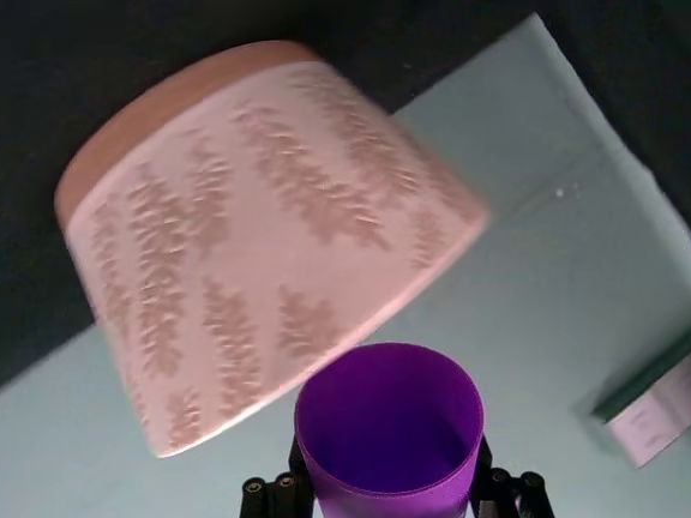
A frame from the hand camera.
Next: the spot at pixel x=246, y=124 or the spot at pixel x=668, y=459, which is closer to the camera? the spot at pixel x=246, y=124
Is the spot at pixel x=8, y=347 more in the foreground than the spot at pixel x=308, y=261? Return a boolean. false
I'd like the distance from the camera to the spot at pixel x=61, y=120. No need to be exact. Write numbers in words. eleven centimetres
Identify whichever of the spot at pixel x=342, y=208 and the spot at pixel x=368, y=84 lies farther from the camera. the spot at pixel x=368, y=84
